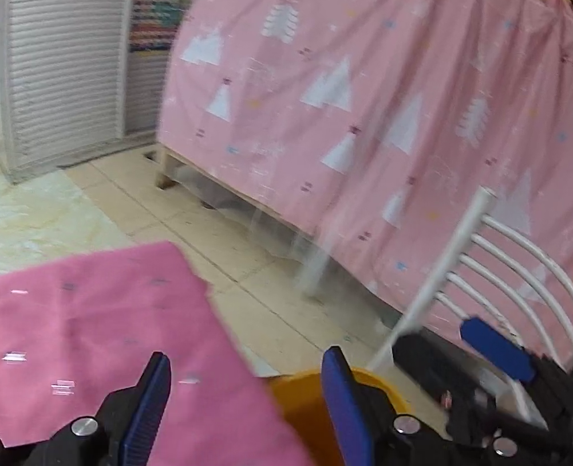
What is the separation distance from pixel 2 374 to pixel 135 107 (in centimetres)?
218.9

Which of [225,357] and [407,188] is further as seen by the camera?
[407,188]

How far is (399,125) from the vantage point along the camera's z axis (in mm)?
1067

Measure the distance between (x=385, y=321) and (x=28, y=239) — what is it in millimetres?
1550

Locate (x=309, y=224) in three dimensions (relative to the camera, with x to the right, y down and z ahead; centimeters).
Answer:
(8.5, -3.1, 126.9)

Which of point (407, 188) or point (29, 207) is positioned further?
point (29, 207)

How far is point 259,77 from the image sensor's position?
1.274 meters

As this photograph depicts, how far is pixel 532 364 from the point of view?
0.162 metres

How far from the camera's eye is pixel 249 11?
1.221 m

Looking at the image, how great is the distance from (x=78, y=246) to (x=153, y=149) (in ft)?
3.350

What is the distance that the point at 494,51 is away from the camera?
33.48 inches

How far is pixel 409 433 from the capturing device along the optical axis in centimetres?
7.0

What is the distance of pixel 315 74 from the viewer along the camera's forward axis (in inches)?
46.75

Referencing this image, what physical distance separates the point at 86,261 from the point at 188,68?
1.389 metres

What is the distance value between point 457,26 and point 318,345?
1188mm

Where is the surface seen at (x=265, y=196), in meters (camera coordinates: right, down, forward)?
(-0.081, -0.143, 1.365)

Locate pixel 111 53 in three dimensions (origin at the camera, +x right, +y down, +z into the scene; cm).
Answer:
(-94.1, -105.2, 162.4)

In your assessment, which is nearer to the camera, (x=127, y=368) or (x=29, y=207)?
(x=127, y=368)

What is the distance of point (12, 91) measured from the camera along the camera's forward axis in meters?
1.263

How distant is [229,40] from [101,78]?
89.5 cm

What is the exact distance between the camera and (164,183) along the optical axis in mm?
1761

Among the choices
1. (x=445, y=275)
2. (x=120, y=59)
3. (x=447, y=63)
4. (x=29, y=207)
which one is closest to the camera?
(x=445, y=275)

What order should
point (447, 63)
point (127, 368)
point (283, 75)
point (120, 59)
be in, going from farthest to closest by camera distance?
point (120, 59)
point (283, 75)
point (447, 63)
point (127, 368)
